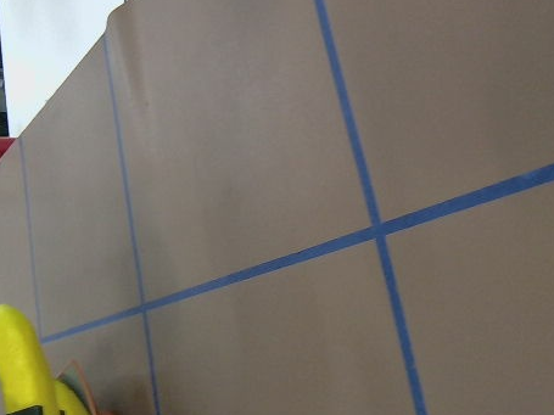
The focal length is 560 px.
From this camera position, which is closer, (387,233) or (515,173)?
(515,173)

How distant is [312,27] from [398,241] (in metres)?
0.20

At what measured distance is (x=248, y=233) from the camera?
1.872 ft

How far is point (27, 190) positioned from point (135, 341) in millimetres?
475

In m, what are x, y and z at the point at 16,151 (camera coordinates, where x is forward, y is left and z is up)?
(1.114, 0.522, 0.112)

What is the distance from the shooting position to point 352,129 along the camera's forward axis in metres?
0.47

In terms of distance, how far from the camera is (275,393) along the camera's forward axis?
54.7 centimetres

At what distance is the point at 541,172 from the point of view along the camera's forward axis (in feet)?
1.16

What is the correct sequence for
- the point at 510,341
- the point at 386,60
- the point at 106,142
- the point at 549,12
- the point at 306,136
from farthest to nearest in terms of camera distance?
the point at 106,142 → the point at 306,136 → the point at 386,60 → the point at 510,341 → the point at 549,12

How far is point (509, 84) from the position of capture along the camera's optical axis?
36.5 centimetres

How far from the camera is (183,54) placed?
64.9 cm

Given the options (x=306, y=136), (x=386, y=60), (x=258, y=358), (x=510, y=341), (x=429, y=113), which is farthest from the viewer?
(x=258, y=358)

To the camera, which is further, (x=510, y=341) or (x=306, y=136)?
(x=306, y=136)

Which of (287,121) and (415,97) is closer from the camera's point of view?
(415,97)

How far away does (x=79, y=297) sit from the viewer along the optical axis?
35.04 inches

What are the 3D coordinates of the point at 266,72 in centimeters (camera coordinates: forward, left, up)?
(54.2, 1.1, 13.2)

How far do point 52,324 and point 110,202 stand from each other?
0.31m

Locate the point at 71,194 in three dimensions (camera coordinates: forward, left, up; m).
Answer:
(0.911, 0.335, 0.022)

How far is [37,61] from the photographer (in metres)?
1.30

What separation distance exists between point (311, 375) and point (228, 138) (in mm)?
252

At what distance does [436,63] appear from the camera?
0.40 meters

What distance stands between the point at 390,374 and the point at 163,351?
1.139 ft

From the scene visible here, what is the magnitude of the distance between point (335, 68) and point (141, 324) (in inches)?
17.50
